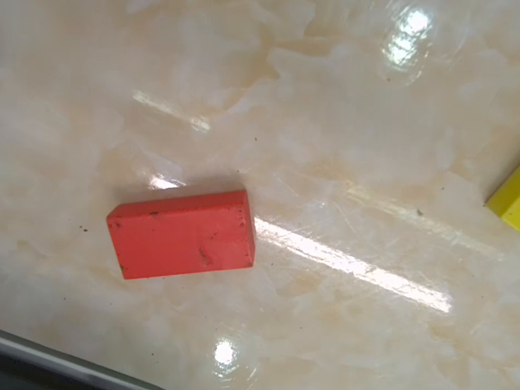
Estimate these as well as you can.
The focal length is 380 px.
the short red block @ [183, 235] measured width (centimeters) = 3.2
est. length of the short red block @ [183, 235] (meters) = 0.062
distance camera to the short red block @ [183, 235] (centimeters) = 16.2
